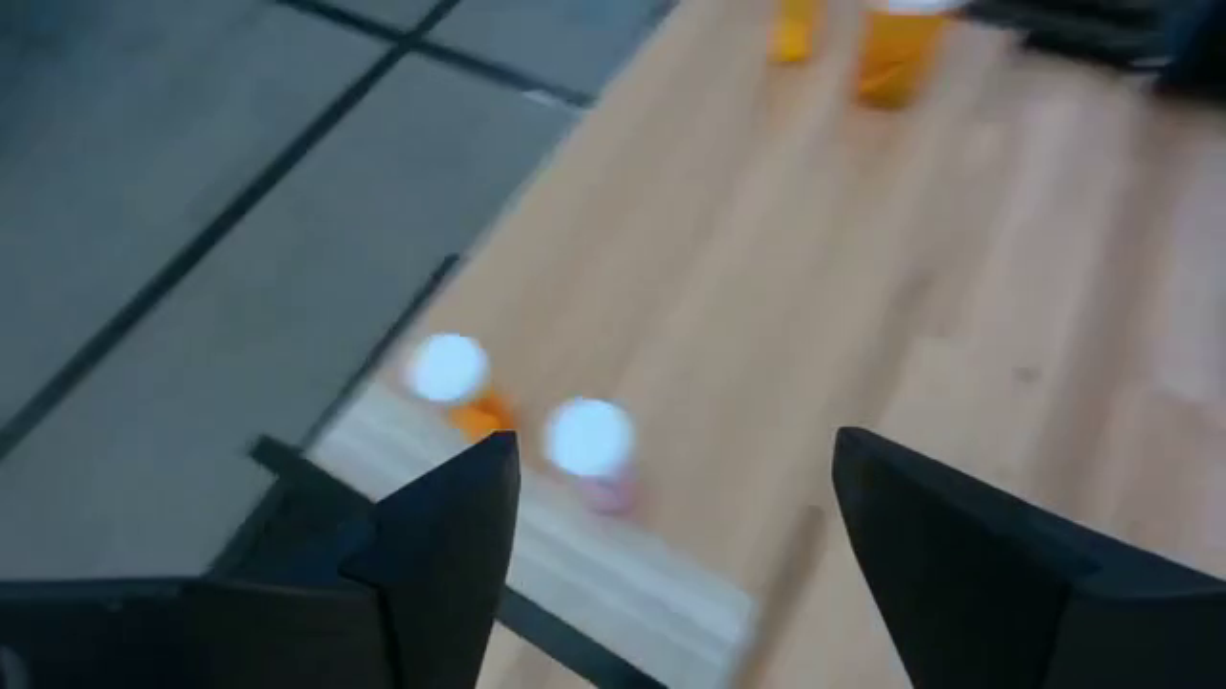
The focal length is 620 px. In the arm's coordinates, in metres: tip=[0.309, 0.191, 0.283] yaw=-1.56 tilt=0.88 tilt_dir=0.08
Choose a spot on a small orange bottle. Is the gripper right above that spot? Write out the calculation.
Small orange bottle: pixel (908, 66)
Spot straight below the gripper: (681, 592)
Gap right in the picture ≈ 0.131 m
Gap up in the picture ≈ 0.248 m
Picture right, in the arm's axes = (cos(yaw), sin(yaw)) = (cos(-1.56), sin(-1.56)) = (0.011, -1.000)
Picture up, in the arm's axes = (-sin(yaw), cos(yaw)) = (1.000, 0.011)
Move = gap right · picture right + gap up · picture up = 0.131 · (0.011, -1.000) + 0.248 · (1.000, 0.011) = (0.249, -0.128) m
New position = tip + move = (0.309, 0.191) + (0.249, -0.128) = (0.558, 0.063) m
Length of the move = √(0.249² + (-0.128)²) = 0.280 m
Lined up (within 0.02 m)? 0.280 ≥ 0.02, so no
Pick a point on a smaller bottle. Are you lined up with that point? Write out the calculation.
Smaller bottle: pixel (449, 366)
Spot straight below the gripper: (681, 592)
Gap right in the picture ≈ -0.077 m
Gap up in the picture ≈ 0.066 m
Picture right, in the arm's axes = (cos(yaw), sin(yaw)) = (cos(-1.56), sin(-1.56)) = (0.011, -1.000)
Picture up, in the arm's axes = (-sin(yaw), cos(yaw)) = (1.000, 0.011)
Move = gap right · picture right + gap up · picture up = -0.077 · (0.011, -1.000) + 0.066 · (1.000, 0.011) = (0.065, 0.078) m
New position = tip + move = (0.309, 0.191) + (0.065, 0.078) = (0.374, 0.269) m
Length of the move = √(0.065² + 0.078²) = 0.102 m
Lined up (within 0.02 m)? 0.102 ≥ 0.02, so no
